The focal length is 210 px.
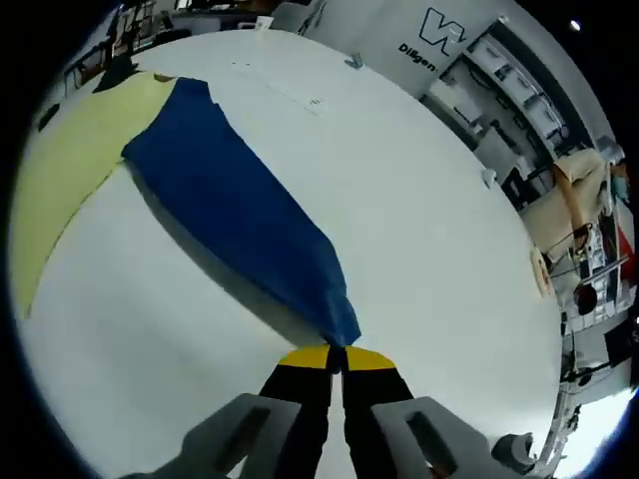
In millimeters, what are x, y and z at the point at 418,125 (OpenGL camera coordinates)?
(238, 333, -459)

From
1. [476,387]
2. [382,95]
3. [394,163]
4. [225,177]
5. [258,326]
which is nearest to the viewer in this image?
[258,326]

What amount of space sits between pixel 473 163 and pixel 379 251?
0.644 m

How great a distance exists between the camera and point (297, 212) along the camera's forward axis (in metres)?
0.175

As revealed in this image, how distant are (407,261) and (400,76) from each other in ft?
8.291

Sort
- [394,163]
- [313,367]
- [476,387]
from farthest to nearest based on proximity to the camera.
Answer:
[394,163]
[476,387]
[313,367]

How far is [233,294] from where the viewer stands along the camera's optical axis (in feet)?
0.466

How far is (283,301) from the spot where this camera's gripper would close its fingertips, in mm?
51

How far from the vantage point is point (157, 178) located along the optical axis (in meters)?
0.137

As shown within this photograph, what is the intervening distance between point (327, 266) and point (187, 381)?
0.139m

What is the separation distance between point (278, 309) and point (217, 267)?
57mm

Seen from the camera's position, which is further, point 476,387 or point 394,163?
point 394,163

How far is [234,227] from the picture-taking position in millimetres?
151

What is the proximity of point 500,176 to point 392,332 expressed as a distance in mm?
1790

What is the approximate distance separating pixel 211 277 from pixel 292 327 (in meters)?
0.072

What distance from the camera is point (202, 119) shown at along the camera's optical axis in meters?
0.179

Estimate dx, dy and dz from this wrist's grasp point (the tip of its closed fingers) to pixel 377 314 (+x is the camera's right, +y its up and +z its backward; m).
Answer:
(0.032, -0.004, -0.055)

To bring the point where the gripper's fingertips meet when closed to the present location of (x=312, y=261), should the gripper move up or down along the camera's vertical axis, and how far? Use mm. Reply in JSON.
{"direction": "up", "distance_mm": 46}

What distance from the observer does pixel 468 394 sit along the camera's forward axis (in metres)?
0.183

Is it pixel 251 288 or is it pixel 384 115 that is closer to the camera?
pixel 251 288

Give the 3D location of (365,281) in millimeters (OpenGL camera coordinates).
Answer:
(33, -30, -192)

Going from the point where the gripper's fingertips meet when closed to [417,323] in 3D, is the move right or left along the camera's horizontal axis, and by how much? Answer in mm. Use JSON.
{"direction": "right", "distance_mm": 80}

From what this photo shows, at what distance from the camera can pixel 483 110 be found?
1432 mm

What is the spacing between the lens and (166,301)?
4.62 inches

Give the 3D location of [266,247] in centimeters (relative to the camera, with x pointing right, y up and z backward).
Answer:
(-4.7, 0.1, -15.2)

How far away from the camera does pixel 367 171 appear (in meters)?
0.265
